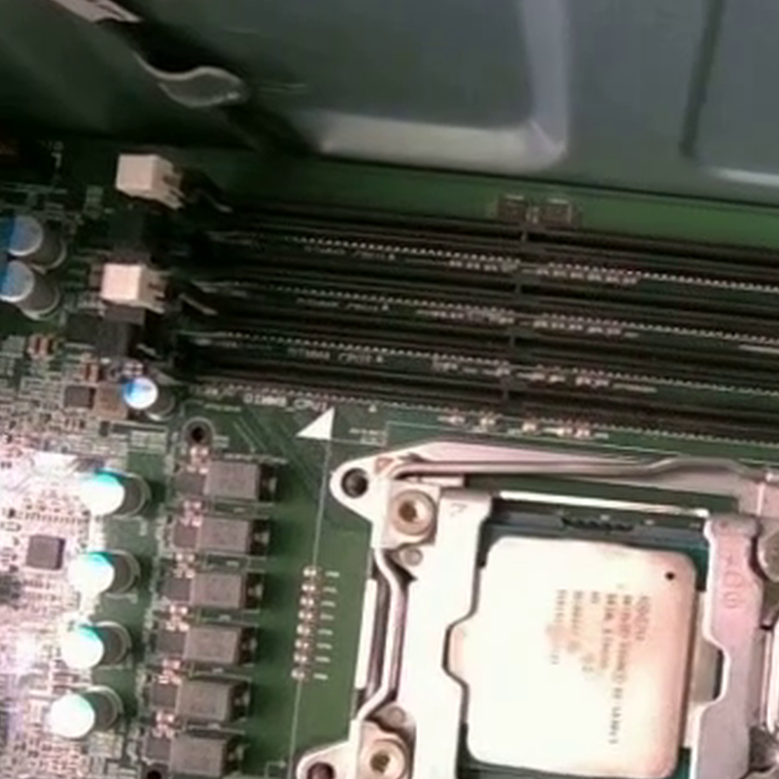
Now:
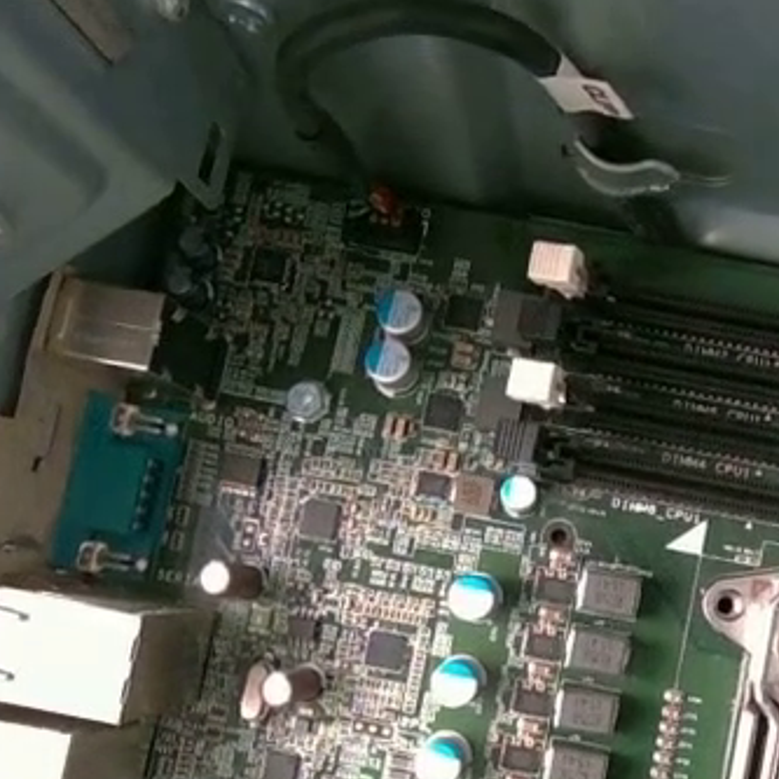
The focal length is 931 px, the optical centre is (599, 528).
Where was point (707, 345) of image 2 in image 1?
[325, 245]
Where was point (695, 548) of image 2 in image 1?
[325, 434]
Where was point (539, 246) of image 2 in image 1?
[125, 159]
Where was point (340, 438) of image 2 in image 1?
out of view
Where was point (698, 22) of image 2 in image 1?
out of view
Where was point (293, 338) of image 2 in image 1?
out of view
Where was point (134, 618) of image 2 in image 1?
out of view
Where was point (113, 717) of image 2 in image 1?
out of view
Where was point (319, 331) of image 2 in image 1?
out of view
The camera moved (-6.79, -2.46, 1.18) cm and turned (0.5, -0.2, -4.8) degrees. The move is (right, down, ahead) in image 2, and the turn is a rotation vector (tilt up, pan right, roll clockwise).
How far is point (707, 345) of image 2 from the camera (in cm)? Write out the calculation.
Same point in image 1: (325, 245)
Lens distortion: small
Corrected for the turn = (325, 245) rotated by (-0.5, 0.2, 4.8) degrees = (353, 232)
Parallax in x = 353 - 707 = -354 px
Pixels from centre = 353 - 599 = -246 px
Depth = (focal length * move right - pixels from centre * move ahead) / parallax = (931 * (-6.79) - (-246) * 1.18) / (-354) = (-6321.49 - (-290.28)) / (-354) = -6031.21 / (-354) = 17.0 cm
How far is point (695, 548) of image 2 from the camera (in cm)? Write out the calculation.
Same point in image 1: (325, 434)
Lens distortion: small
Corrected for the turn = (325, 434) rotated by (-0.5, 0.2, 4.8) degrees = (337, 420)
Parallax in x = 337 - 695 = -358 px
Pixels from centre = 337 - 599 = -262 px
Depth = (focal length * move right - pixels from centre * move ahead) / parallax = (931 * (-6.79) - (-262) * 1.18) / (-358) = (-6321.49 - (-309.16)) / (-358) = -6012.33 / (-358) = 16.8 cm
